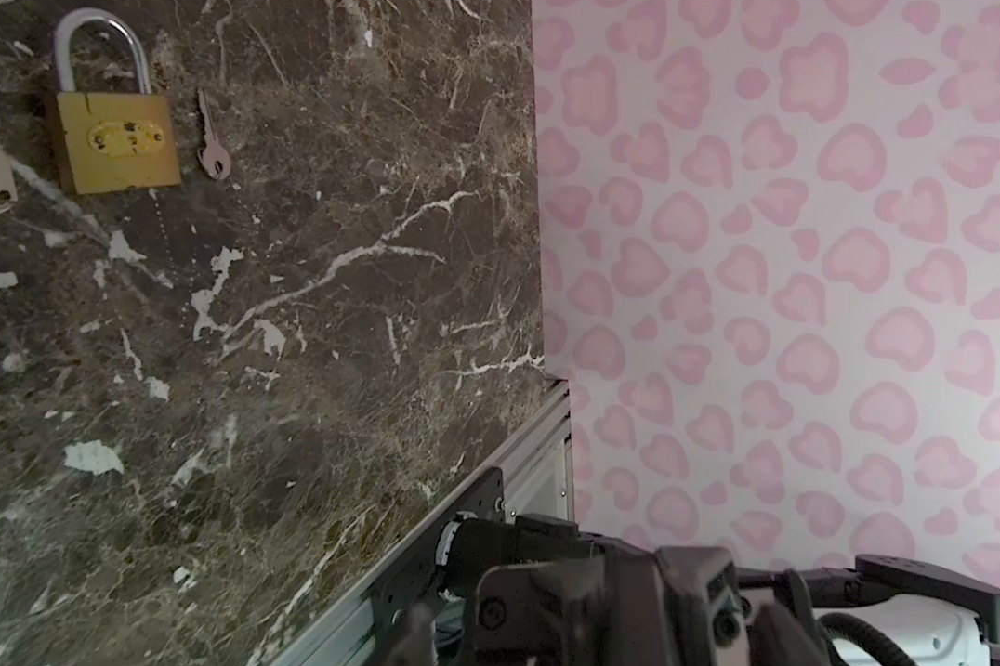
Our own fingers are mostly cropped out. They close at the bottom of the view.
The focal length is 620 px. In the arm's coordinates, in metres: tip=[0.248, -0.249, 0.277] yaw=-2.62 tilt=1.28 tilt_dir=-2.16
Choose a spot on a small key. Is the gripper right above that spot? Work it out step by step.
Small key: at (214, 147)
Going straight down, the gripper lands at: (582, 643)
Error right in the picture ≈ 0.166 m (measured in the arm's xy plane; from this camera angle, the point appears left of the landing spot)
Error up in the picture ≈ 0.112 m
Picture right, in the arm's axes = (cos(yaw), sin(yaw)) = (cos(-2.62), sin(-2.62)) = (-0.867, -0.498)
Picture up, in the arm's axes = (-sin(yaw), cos(yaw)) = (0.498, -0.867)
Move = error right · picture right + error up · picture up = 0.166 · (-0.867, -0.498) + 0.112 · (0.498, -0.867) = (-0.088, -0.180) m
Target = tip + move = (0.248, -0.249) + (-0.088, -0.180) = (0.160, -0.429) m
Length of the move = √((-0.088)² + (-0.180)²) = 0.200 m
Lined up (within 0.02 m)? 0.200 ≥ 0.02, so no
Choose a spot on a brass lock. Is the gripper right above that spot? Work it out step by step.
Brass lock: at (116, 139)
Going straight down, the gripper lands at: (582, 643)
Error right in the picture ≈ 0.107 m (measured in the arm's xy plane; from this camera angle, the point appears left of the landing spot)
Error up in the picture ≈ 0.104 m
Picture right, in the arm's axes = (cos(yaw), sin(yaw)) = (cos(-2.62), sin(-2.62)) = (-0.867, -0.498)
Picture up, in the arm's axes = (-sin(yaw), cos(yaw)) = (0.498, -0.867)
Move = error right · picture right + error up · picture up = 0.107 · (-0.867, -0.498) + 0.104 · (0.498, -0.867) = (-0.041, -0.143) m
Target = tip + move = (0.248, -0.249) + (-0.041, -0.143) = (0.207, -0.392) m
Length of the move = √((-0.041)² + (-0.143)²) = 0.149 m
Lined up (within 0.02 m)? 0.149 ≥ 0.02, so no
